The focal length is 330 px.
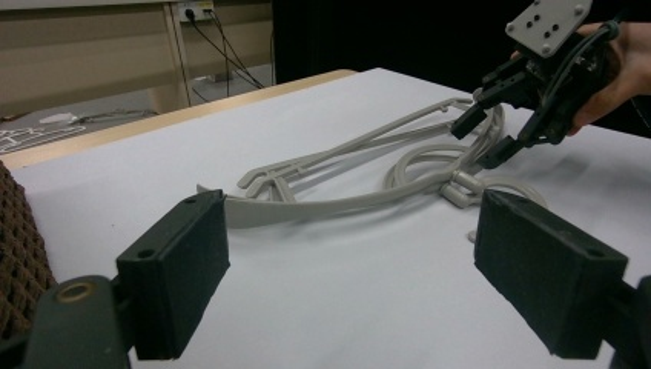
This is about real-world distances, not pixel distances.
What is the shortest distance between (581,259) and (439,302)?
176 mm

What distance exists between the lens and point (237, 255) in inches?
10.05

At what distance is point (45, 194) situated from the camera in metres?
0.312

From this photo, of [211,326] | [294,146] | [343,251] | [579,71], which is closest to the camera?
[211,326]

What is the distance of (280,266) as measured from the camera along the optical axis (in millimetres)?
248

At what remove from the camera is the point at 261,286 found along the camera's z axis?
0.762 ft

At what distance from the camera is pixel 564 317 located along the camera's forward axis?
0.226ft

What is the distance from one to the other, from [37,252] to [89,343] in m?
0.244

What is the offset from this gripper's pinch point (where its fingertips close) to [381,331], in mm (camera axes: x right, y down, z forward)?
(25, 84, 93)

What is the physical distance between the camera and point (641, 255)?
0.267 m

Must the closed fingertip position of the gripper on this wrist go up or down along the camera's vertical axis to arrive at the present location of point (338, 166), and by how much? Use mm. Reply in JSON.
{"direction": "up", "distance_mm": 27}

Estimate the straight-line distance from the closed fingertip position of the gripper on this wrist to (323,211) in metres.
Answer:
0.173

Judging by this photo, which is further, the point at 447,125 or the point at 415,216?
the point at 447,125

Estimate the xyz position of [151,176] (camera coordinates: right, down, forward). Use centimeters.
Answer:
(-18.1, -0.9, 34.3)

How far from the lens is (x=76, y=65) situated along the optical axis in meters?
1.321

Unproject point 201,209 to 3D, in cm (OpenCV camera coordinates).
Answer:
(-3.2, 0.6, 8.5)

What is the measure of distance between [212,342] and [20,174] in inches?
11.88

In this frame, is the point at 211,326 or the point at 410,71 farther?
the point at 410,71

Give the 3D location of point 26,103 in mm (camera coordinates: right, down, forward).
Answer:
(-1153, -311, 1274)

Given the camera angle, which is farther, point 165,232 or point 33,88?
point 33,88

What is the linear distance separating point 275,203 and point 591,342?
220mm

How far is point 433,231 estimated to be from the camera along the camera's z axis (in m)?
0.284

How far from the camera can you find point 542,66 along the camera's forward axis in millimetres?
301

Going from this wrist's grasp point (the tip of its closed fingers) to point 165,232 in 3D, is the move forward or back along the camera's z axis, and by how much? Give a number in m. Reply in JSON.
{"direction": "back", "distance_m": 0.040}

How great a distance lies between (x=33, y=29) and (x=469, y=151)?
156.2 centimetres

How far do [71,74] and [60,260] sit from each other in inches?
56.88

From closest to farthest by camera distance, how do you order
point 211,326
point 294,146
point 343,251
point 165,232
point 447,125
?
1. point 165,232
2. point 211,326
3. point 343,251
4. point 294,146
5. point 447,125
